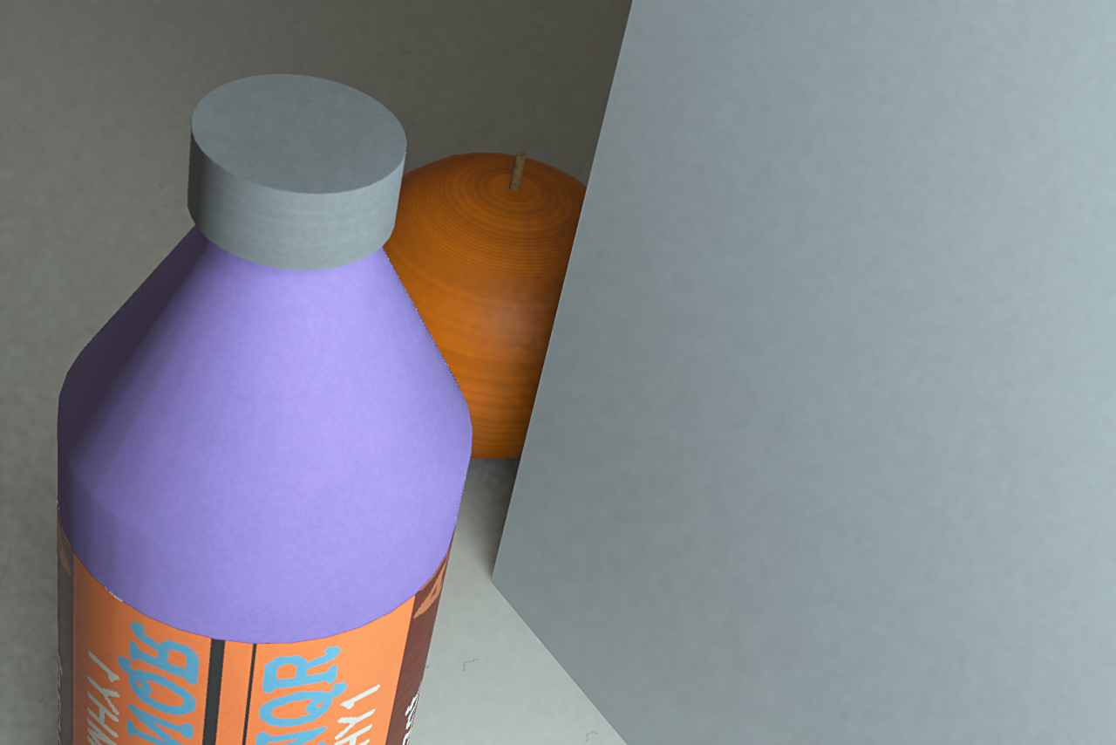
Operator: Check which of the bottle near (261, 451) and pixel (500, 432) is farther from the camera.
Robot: pixel (500, 432)
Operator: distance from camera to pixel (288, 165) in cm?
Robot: 22.5
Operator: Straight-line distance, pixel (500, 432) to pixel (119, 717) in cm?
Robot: 15.8
